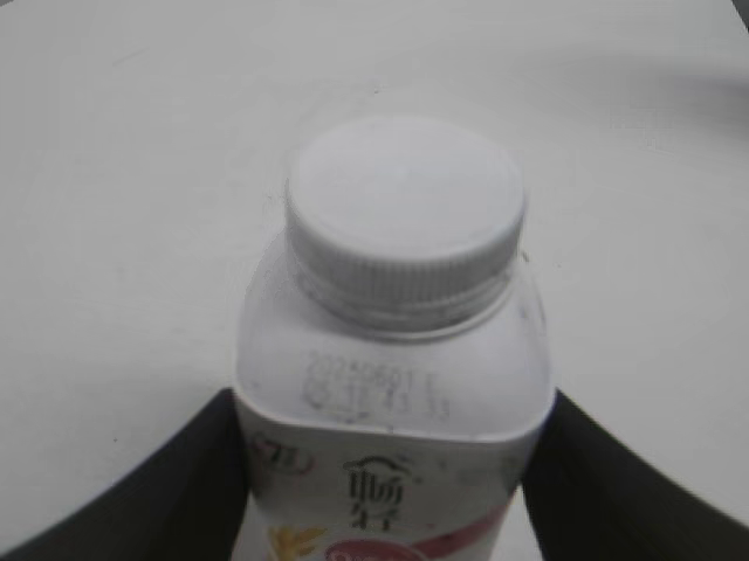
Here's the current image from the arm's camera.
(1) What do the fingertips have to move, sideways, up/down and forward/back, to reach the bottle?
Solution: Shift 0.0 centimeters to the right, 2.8 centimeters up and 2.7 centimeters back.
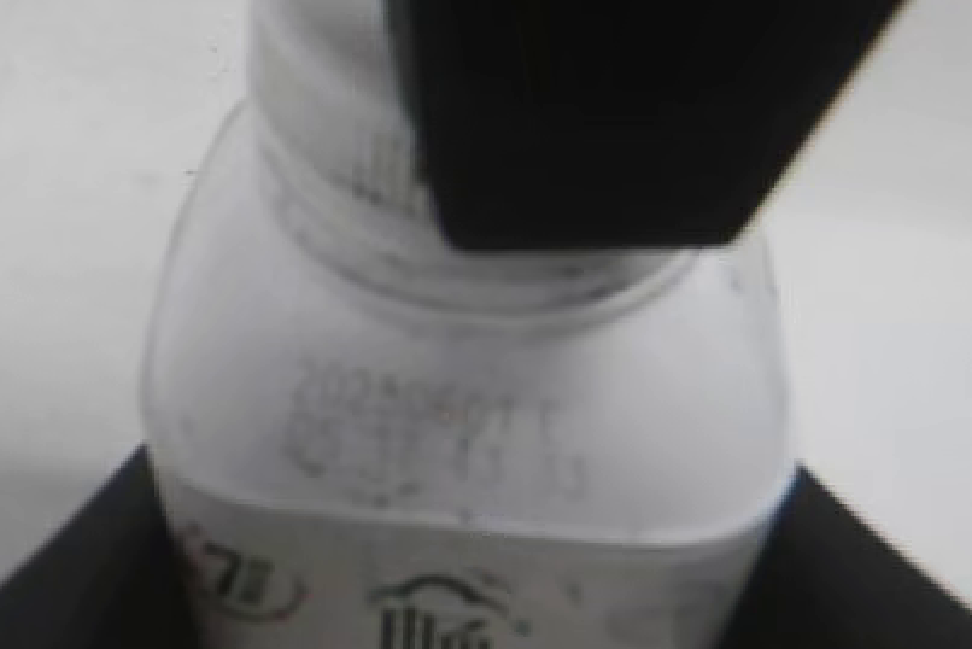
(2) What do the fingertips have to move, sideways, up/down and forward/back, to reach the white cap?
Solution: Shift 1.0 centimeters to the left, 5.4 centimeters up and 2.0 centimeters back.
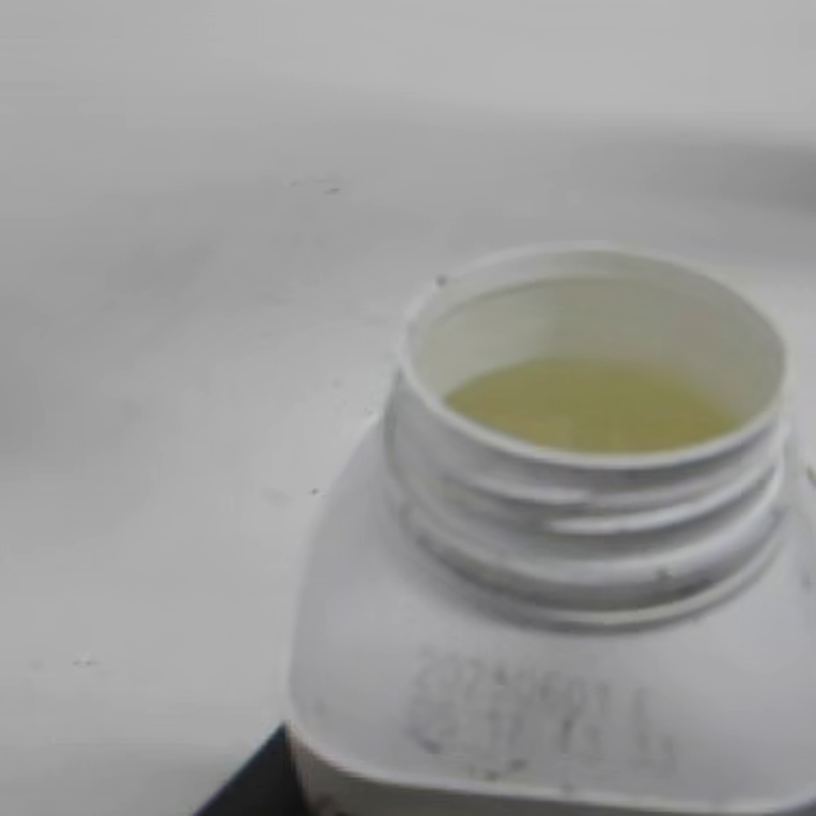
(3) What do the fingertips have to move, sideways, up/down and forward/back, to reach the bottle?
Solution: Shift 0.0 centimeters to the right, 2.6 centimeters up and 2.6 centimeters back.
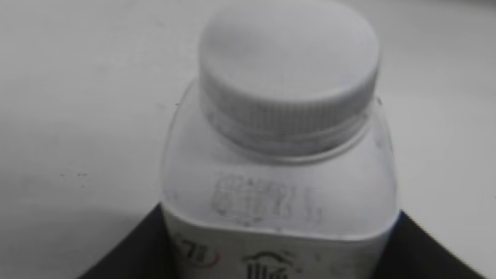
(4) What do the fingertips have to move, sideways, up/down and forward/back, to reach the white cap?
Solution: Shift 0.2 centimeters to the right, 5.3 centimeters up and 1.7 centimeters back.
